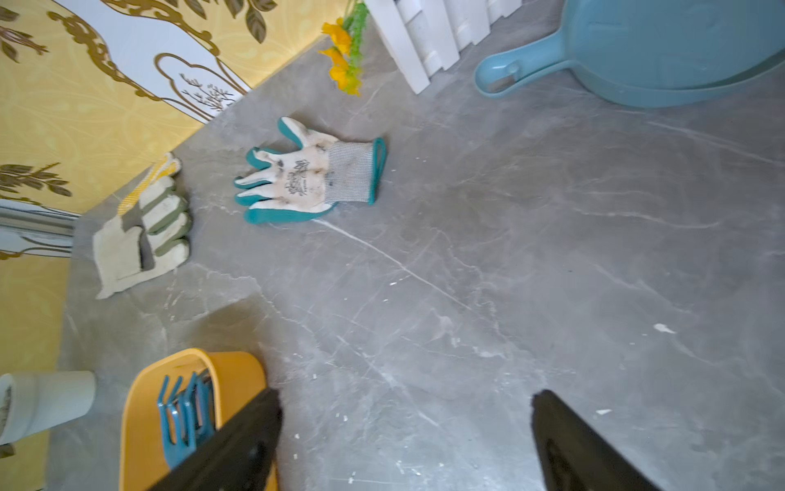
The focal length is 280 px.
[request] Estimate how far from the lens the teal glove is. (in centimetres) Use a full sentence.
[reply] The teal glove has a depth from the camera of 33.3 centimeters.
[request] need to line the fingers up with the teal glove, which way, left or right? Use a full sentence.
[reply] For alignment with the teal glove, the direction of travel is left.
[request] Operator question: how far should I jog the arm left/right and up/down to center on the dustpan, in centimetres? Use a full sentence.
[reply] The gripper is lined up with the dustpan once it moves 19.0 centimeters right and 11.6 centimeters up.
[request] Going 10 centimeters along the direction the fingers point: short of the dustpan still? Answer yes or no.
[reply] yes
